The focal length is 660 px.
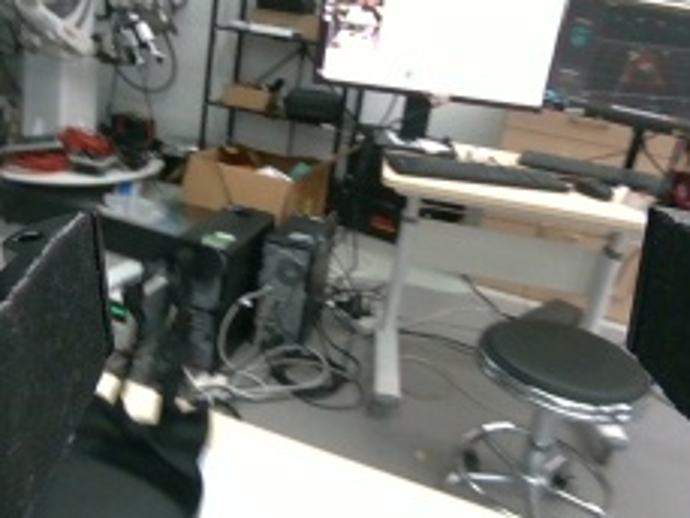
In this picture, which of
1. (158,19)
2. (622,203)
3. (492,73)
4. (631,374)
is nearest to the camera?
(631,374)

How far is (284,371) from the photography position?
1.870 m

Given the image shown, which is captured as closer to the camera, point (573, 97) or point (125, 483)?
point (125, 483)

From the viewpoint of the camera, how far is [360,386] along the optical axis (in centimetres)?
189.1

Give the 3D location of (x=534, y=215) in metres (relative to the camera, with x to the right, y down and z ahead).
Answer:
(0.417, -0.098, 1.475)

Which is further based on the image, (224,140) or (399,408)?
(224,140)

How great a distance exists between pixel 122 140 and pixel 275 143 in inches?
31.85

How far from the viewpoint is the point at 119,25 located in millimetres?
2943

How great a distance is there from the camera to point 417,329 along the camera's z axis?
2.322 meters

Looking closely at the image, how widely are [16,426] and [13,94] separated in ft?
10.894

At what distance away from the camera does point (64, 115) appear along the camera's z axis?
3017 millimetres

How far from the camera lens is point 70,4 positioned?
2.740 m

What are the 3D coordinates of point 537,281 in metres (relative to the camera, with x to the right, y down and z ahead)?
(0.589, 0.067, 2.068)

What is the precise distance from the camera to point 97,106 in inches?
136.43

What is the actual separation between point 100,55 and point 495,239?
1.983 m

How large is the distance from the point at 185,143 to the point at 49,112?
0.746 m

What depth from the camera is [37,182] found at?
9.087ft

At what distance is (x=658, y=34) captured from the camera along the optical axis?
1.712m

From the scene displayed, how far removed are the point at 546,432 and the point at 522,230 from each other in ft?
3.085

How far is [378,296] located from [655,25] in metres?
1.190

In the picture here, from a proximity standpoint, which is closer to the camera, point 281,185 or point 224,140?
point 281,185

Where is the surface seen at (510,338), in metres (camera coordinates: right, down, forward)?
(0.325, 0.156, 1.334)

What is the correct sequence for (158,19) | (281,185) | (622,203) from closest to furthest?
(622,203)
(281,185)
(158,19)
